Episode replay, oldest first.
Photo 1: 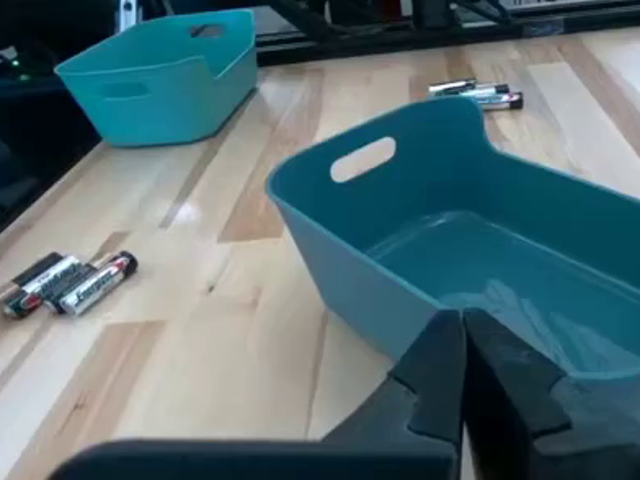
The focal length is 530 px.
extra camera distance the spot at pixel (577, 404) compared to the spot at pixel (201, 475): 2.6 centimetres
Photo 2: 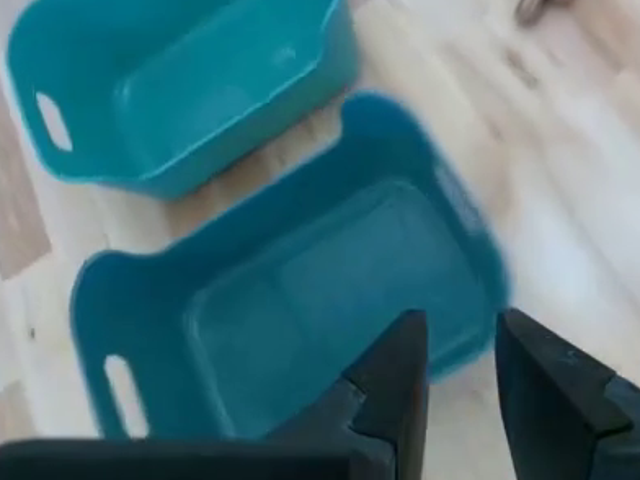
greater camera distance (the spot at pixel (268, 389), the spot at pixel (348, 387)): the spot at pixel (268, 389)
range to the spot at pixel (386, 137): 28.6 centimetres
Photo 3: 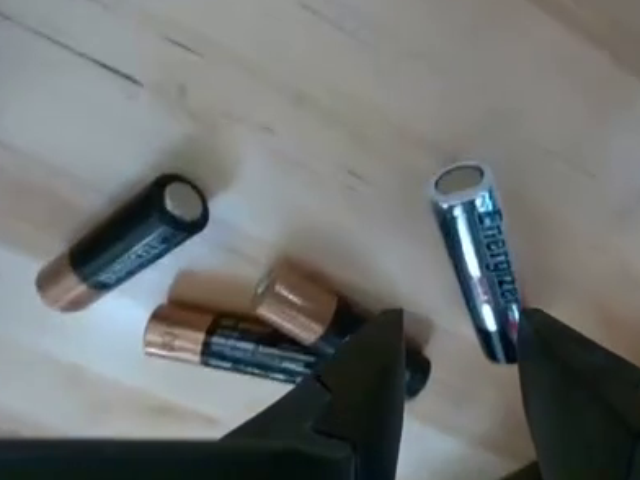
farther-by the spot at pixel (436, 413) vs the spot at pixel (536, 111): 6.9 centimetres
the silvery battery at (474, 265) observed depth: 10.3 centimetres
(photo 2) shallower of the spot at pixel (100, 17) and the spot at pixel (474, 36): the spot at pixel (474, 36)
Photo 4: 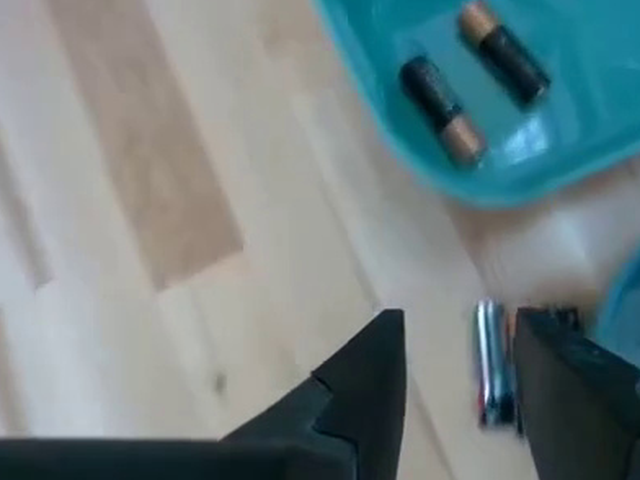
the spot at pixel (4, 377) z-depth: 26.4 centimetres
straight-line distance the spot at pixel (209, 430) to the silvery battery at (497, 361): 12.5 centimetres
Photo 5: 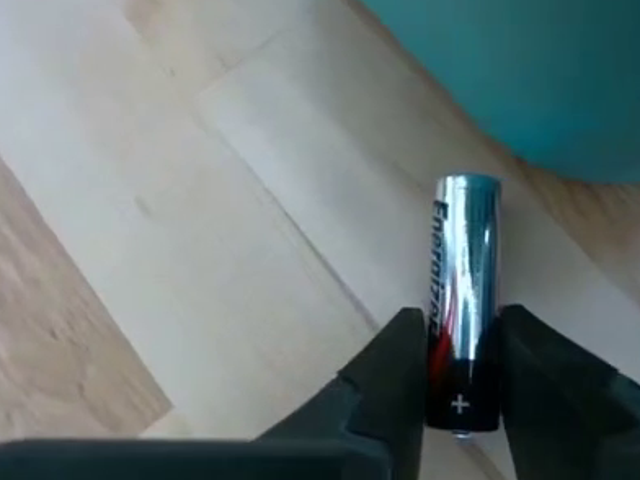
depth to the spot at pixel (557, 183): 9.7 centimetres
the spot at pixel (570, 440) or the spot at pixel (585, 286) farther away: the spot at pixel (585, 286)
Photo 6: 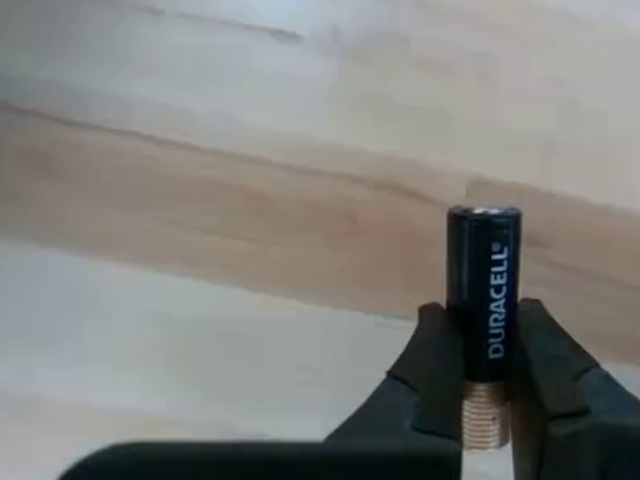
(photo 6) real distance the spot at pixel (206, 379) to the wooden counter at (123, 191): 5.6 centimetres
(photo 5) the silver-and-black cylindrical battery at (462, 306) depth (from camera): 8.7 centimetres
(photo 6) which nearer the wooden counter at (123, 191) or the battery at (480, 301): the battery
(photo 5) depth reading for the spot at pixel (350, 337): 9.9 centimetres
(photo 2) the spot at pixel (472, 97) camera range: 32.5 centimetres
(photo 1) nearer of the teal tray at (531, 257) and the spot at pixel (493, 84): the teal tray at (531, 257)
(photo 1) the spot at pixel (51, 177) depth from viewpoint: 52.8 centimetres
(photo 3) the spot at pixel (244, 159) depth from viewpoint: 11.4 centimetres
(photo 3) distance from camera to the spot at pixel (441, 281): 12.4 centimetres
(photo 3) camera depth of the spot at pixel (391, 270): 12.5 centimetres
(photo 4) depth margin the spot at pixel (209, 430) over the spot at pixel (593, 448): 16.8 centimetres
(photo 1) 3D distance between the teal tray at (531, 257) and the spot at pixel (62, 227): 35.2 centimetres
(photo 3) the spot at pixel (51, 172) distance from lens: 12.8 centimetres
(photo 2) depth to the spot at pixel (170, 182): 35.0 centimetres
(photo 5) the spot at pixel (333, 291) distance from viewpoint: 10.1 centimetres
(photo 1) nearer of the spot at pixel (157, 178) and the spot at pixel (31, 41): the spot at pixel (157, 178)
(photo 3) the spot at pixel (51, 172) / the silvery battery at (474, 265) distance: 9.5 centimetres
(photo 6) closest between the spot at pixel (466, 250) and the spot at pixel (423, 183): the spot at pixel (466, 250)
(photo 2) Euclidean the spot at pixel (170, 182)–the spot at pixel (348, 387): 29.9 centimetres
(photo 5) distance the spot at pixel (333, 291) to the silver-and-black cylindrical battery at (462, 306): 2.5 centimetres
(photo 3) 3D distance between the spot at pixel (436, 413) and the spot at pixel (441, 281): 5.8 centimetres
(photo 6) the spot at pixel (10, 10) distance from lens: 13.9 centimetres
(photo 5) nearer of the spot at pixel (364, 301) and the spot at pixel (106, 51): the spot at pixel (364, 301)
